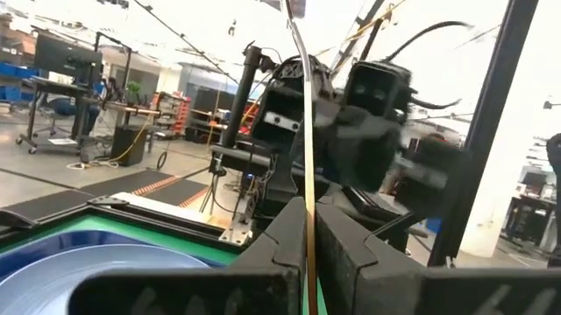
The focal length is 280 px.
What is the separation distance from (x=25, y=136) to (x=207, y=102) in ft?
8.732

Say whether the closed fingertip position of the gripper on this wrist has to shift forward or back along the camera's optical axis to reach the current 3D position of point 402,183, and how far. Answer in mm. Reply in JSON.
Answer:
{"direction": "forward", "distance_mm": 120}

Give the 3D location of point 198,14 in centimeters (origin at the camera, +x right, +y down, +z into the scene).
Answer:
(-137.2, -238.0, 458.6)

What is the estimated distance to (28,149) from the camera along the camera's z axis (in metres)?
3.604

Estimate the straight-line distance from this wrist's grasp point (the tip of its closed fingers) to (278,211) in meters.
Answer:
0.462

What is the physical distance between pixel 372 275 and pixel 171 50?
556.0cm

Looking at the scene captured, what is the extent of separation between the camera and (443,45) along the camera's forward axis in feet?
11.495

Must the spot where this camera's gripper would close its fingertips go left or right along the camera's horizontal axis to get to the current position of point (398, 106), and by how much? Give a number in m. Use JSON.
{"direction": "right", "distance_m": 0.091}

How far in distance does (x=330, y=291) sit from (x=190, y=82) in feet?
18.195

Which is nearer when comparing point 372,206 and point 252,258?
point 252,258

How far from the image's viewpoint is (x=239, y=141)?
1133 millimetres

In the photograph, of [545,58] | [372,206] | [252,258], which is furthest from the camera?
[545,58]

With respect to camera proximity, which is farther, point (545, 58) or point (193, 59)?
point (193, 59)

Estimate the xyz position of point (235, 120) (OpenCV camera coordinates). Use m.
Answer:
(-0.176, -0.149, 1.052)

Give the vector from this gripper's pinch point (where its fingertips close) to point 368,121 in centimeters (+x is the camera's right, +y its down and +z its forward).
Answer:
(5.7, -5.0, 11.4)

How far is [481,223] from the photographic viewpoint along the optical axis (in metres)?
3.669

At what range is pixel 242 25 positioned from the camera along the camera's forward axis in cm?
459.5

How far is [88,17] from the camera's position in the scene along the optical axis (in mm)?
4493

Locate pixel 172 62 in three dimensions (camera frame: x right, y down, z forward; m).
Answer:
(-1.934, -1.714, 4.937)

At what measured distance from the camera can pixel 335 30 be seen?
3.565 m

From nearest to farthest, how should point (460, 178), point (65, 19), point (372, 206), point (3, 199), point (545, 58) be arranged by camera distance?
point (460, 178)
point (372, 206)
point (3, 199)
point (545, 58)
point (65, 19)

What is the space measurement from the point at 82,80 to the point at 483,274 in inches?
183.25

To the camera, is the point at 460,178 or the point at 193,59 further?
the point at 193,59

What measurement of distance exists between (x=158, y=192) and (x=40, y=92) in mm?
2051

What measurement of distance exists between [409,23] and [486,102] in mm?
3389

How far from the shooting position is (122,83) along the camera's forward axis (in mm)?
4700

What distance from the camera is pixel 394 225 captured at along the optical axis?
58.9cm
